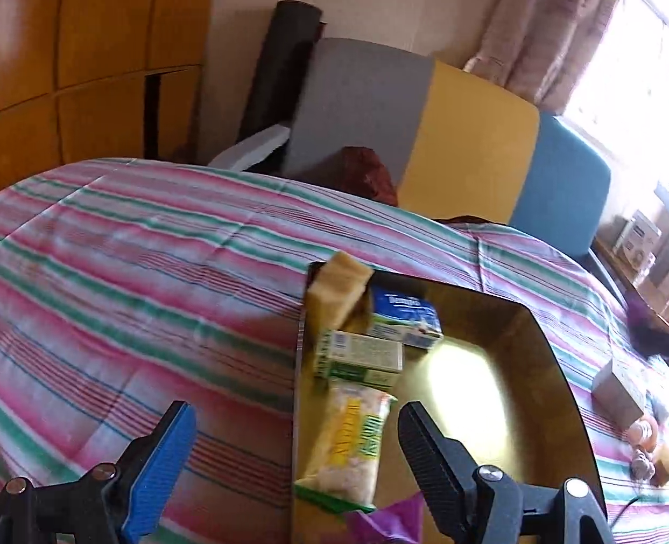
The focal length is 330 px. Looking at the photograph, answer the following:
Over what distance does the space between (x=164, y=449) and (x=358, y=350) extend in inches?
7.79

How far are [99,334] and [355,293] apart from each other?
239 millimetres

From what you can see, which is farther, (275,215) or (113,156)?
(113,156)

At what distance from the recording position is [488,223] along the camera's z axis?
25.31 inches

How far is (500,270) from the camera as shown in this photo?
520 millimetres

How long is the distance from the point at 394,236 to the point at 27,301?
0.503 m

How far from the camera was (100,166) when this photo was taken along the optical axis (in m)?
0.522

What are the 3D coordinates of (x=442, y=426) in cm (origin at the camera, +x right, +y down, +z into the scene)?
(9.9, 13.3, 26.0)

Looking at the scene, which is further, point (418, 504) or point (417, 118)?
point (417, 118)

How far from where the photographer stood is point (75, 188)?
0.442m

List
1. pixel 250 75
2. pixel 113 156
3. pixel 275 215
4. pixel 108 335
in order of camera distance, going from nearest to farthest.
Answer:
1. pixel 108 335
2. pixel 275 215
3. pixel 113 156
4. pixel 250 75

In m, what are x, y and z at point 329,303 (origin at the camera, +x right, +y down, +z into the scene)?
(-0.004, 0.026, 0.271)

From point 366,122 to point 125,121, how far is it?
2.489ft

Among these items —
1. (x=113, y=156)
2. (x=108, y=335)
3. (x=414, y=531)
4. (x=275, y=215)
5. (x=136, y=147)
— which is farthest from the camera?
(x=136, y=147)

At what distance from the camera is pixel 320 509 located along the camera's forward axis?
0.595 ft

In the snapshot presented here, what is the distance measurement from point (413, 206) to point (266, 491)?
96.1 cm

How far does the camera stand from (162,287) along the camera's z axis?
31.3cm

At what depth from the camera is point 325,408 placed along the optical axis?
0.748 feet

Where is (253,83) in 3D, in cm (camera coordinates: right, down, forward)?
(-26.3, -68.6, 102.3)

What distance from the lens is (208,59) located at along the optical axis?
112.1 centimetres

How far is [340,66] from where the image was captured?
90.6cm

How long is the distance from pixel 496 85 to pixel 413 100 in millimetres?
303

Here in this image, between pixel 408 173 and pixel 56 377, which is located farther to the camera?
pixel 408 173
